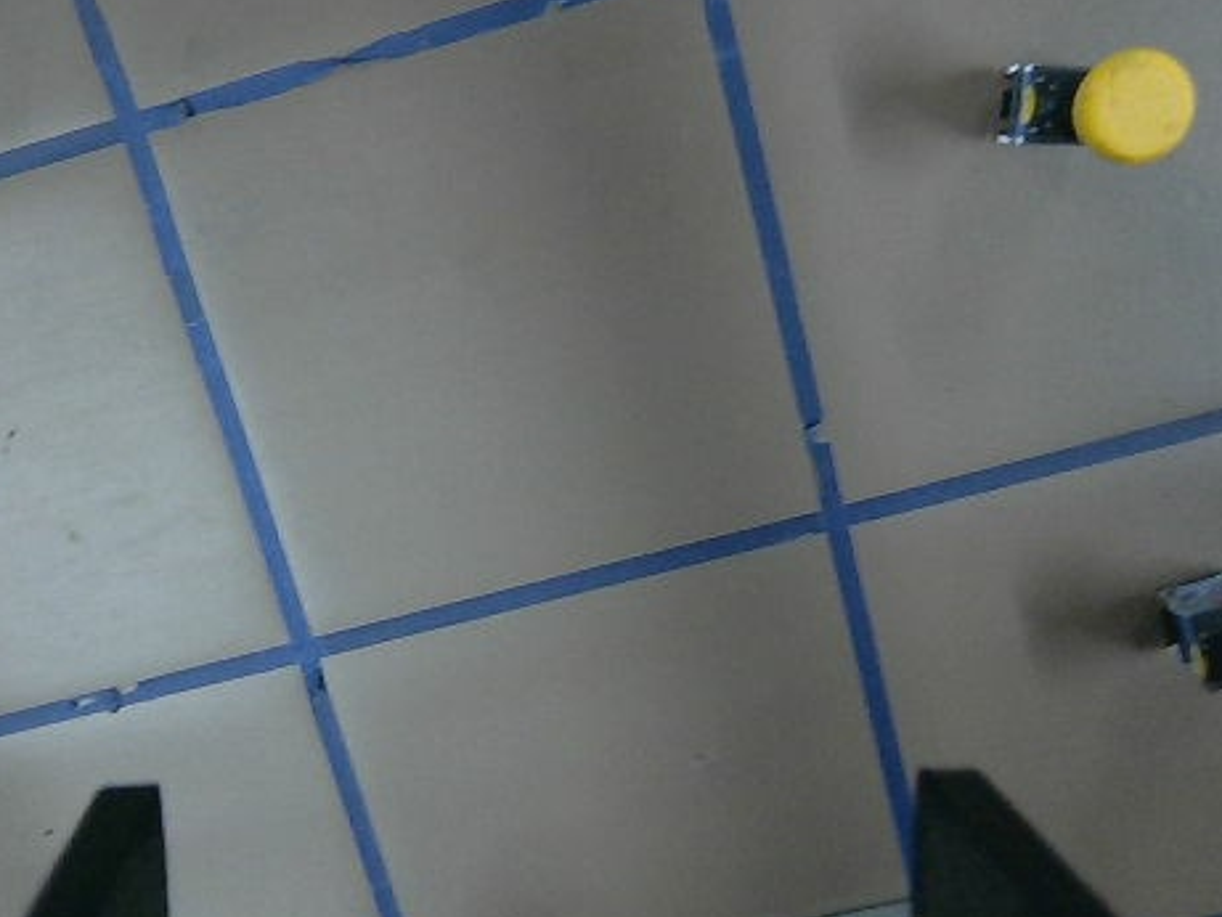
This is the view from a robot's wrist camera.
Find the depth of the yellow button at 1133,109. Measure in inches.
Roughly 16.2 in from the viewpoint.

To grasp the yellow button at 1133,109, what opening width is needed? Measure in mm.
Roughly 39 mm.

